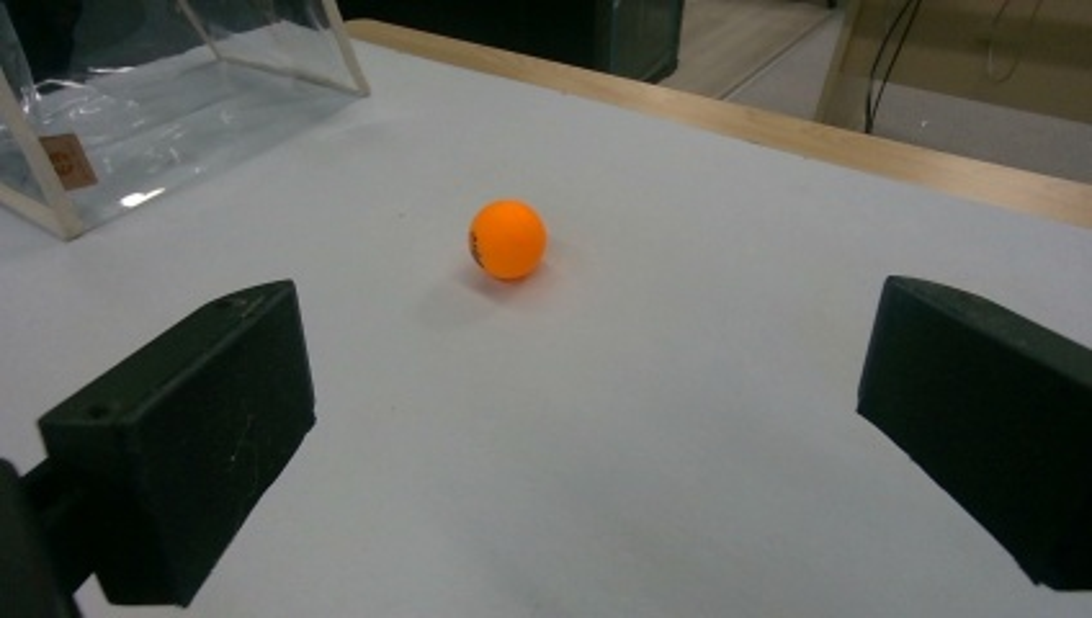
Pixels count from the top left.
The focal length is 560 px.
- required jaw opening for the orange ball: 38 mm
